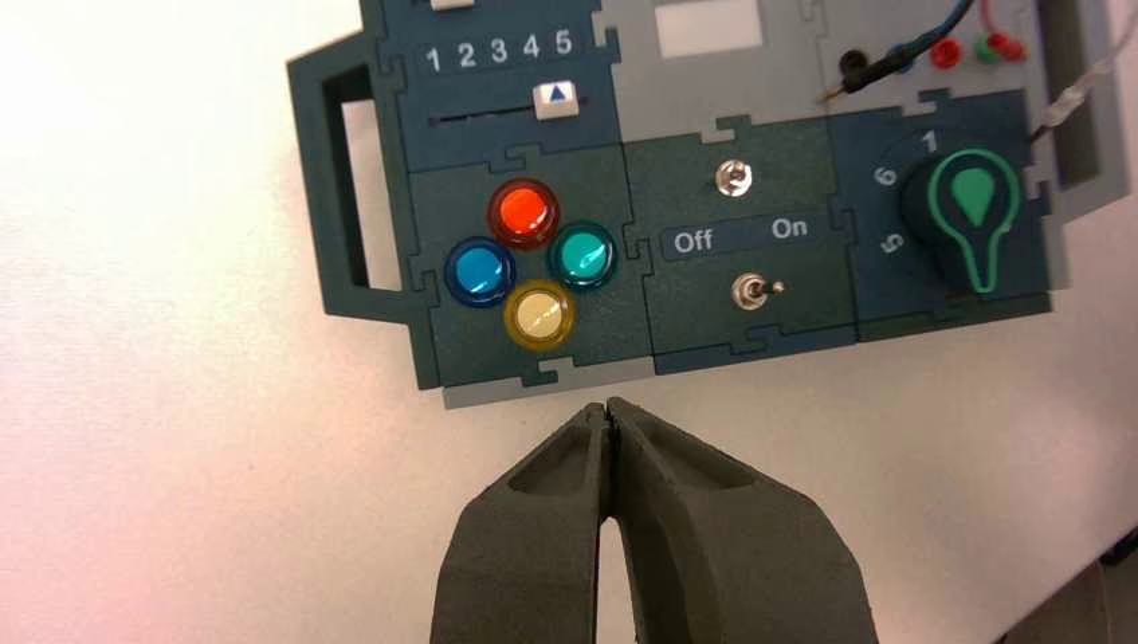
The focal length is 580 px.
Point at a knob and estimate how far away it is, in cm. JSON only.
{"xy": [961, 195], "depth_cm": 25.6}
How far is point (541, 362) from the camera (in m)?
0.269
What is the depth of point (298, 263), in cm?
34.7
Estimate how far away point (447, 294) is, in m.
0.266
